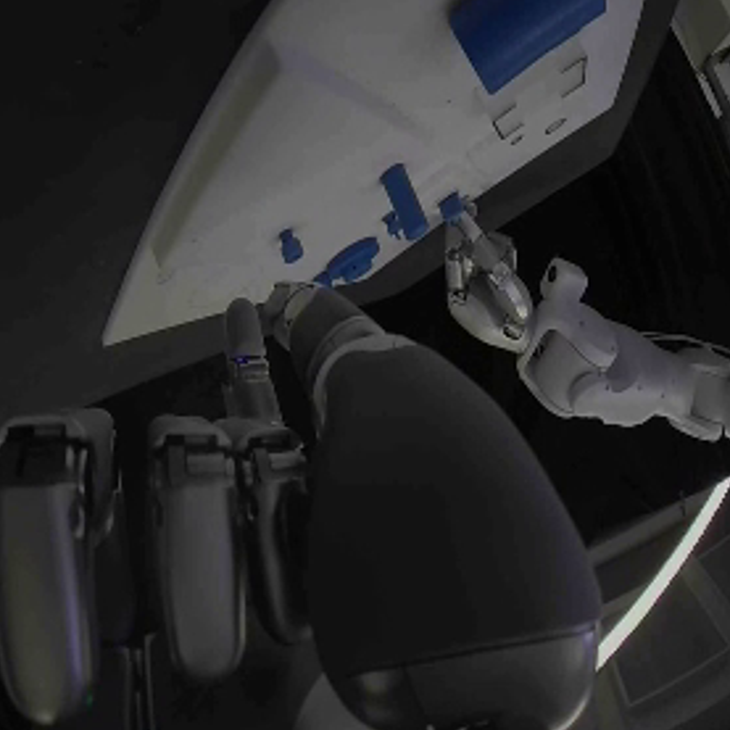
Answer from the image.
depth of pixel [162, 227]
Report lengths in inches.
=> The depth is 6 inches.
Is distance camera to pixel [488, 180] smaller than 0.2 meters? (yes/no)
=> No.
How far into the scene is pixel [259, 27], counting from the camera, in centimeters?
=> About 10 centimeters.
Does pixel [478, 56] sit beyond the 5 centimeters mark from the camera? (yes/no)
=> Yes.
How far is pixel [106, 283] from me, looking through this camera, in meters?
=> 0.17 meters or so.
